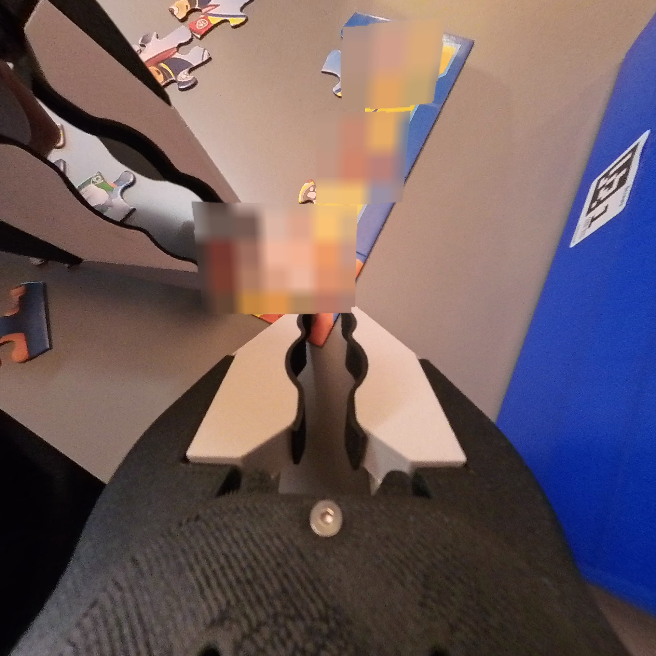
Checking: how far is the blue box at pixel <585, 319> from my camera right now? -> approximately 10cm
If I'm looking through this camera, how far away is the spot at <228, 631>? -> approximately 4cm
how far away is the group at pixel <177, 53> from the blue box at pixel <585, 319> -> approximately 31cm
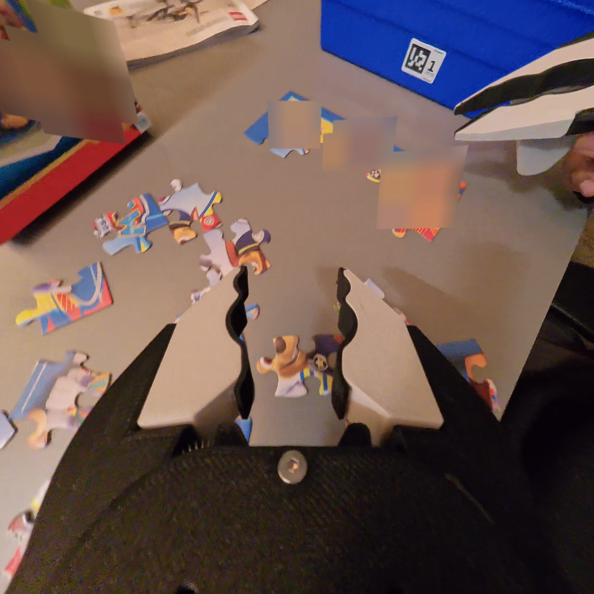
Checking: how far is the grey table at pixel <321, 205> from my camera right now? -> approximately 25cm
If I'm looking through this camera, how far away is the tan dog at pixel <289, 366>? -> approximately 20cm
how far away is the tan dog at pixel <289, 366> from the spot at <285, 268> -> approximately 9cm
